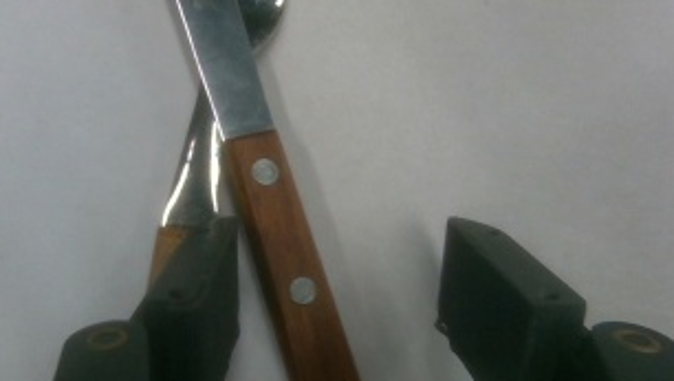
**When you look at this picture and think about how far things are from the camera, which would you say is nearer, the surface at x=637, y=51 or the knife at x=289, y=276?**
The knife at x=289, y=276

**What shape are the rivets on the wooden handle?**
Round

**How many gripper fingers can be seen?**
Two

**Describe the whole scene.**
A knife with a wooden handle lies across a spoon on a plain, pale surface. The dark fingers of a gripper reach in from the bottom of the view, one on the left and one on the right. The right side of the surface is otherwise empty.

